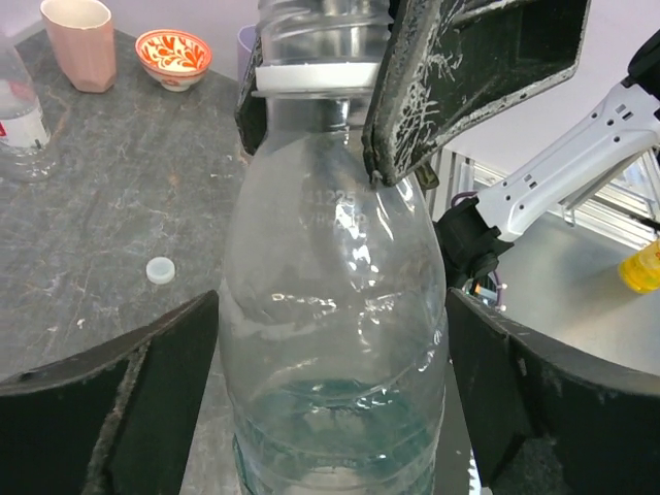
Input: How long would a straight line from the spot at pixel (x=641, y=19) to the spot at pixel (x=261, y=306) be? Use millimeters. Digits only.
Output: 714
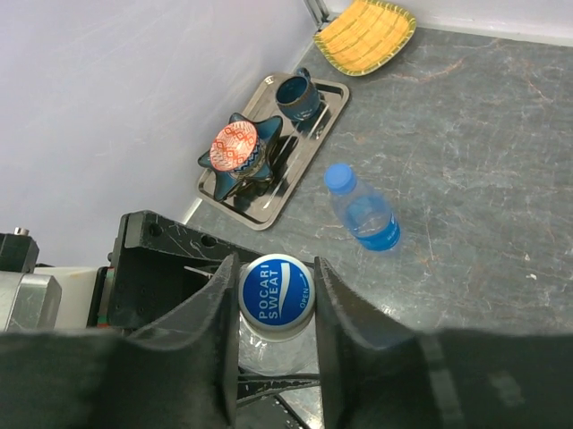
Input: How long would a straight line from the spot at pixel (x=183, y=67) to the spot at pixel (x=236, y=314) be? Use millimeters. Digits only.
Output: 724
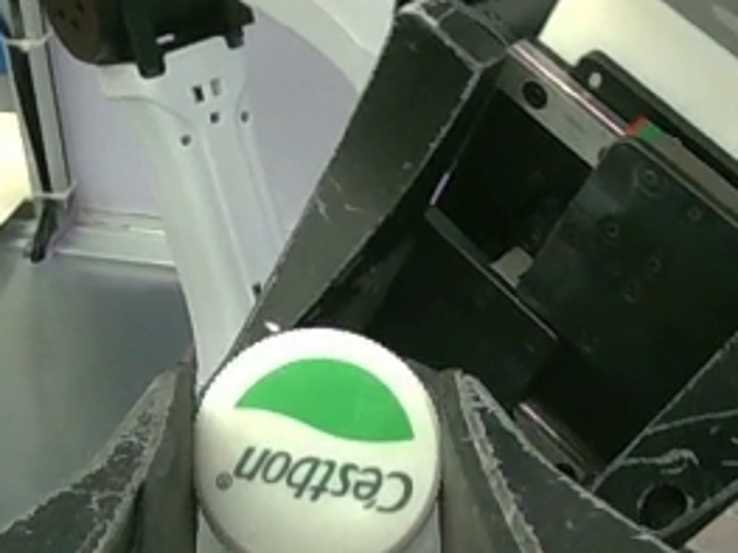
Input: How long would a straight line from the spot at pixel (x=206, y=49) to the spot at pixel (x=585, y=105) be? Use millimeters. Digits only.
Output: 331
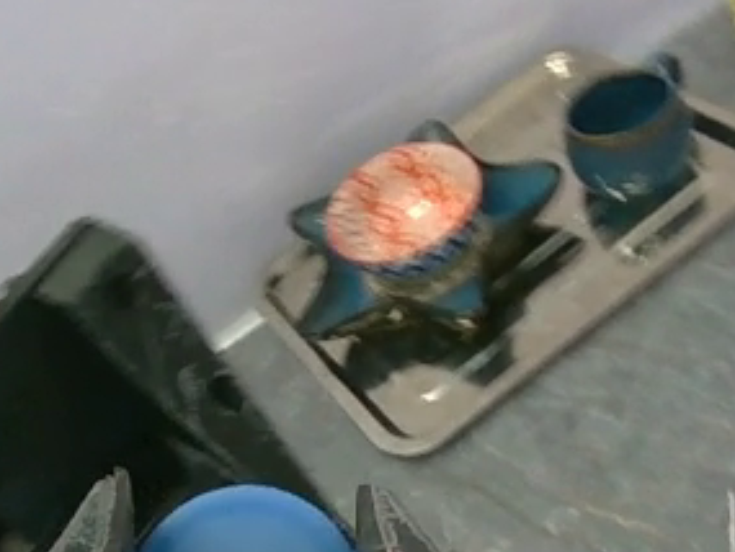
Input: How long would a straight line from the spot at pixel (x=326, y=9) to the spot at pixel (x=653, y=140) be? Use millimeters. Digits only.
Output: 259
